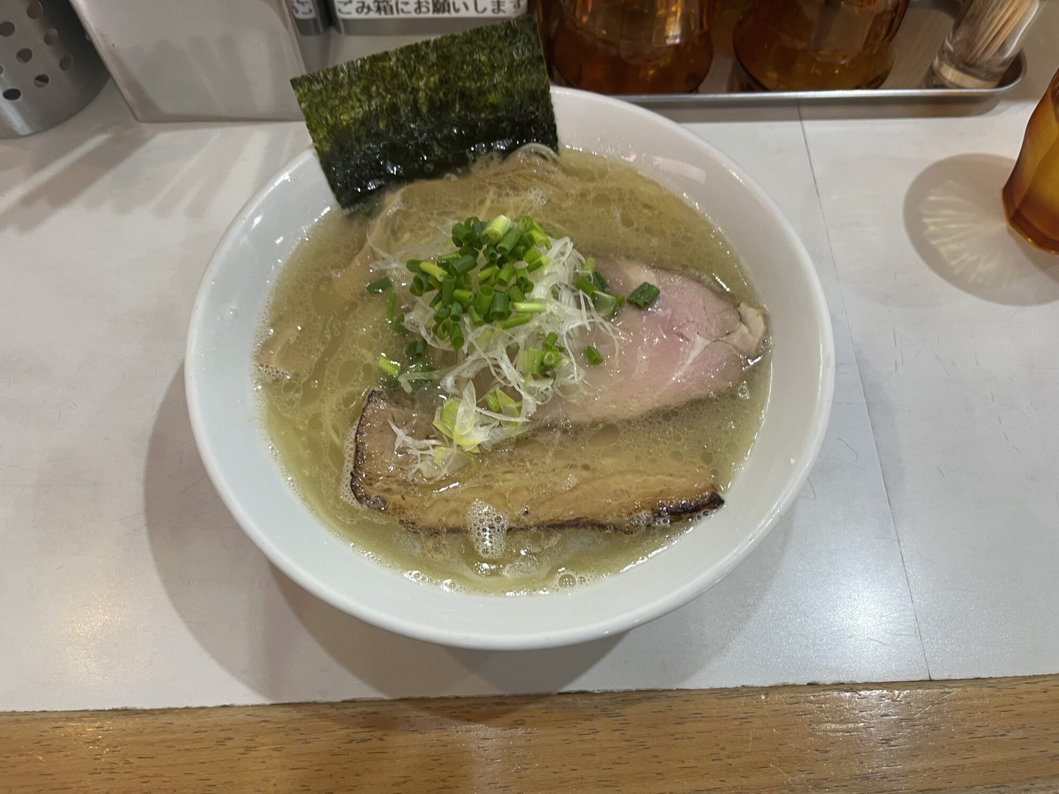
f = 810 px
**I need the length of the sheet of nori at (428,107). In meters, please.**
0.088

**depth from camera for the charred chashu slice at (519,479)
In meters, please.**
0.270

**Give me the longest visible dimension of the charred chashu slice at (519,479). In meters, please.**
0.123

**Length of the straight line joining the sheet of nori at (428,107) and the charred chashu slice at (519,479) (meters)?**
0.142

